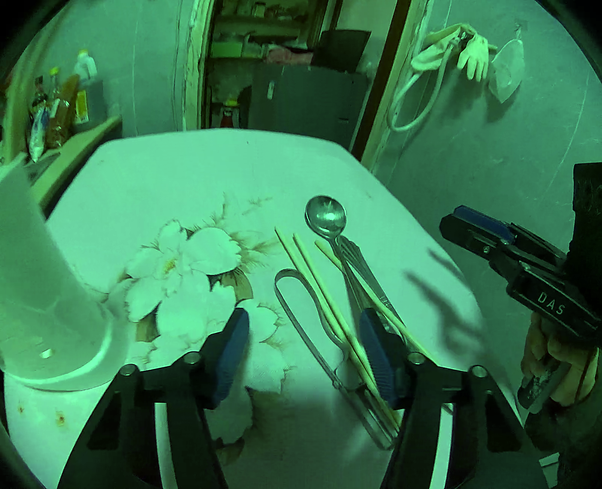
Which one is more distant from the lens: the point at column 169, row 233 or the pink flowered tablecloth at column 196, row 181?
pink flowered tablecloth at column 196, row 181
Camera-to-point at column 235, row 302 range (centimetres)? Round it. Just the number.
15
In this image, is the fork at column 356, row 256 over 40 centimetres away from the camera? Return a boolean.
False
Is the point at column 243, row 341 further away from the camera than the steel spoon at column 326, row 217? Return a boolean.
False
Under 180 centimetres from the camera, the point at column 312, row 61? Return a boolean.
True
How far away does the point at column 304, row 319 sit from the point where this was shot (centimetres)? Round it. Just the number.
16
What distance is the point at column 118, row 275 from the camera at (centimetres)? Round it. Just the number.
14
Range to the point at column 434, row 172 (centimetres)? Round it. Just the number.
74
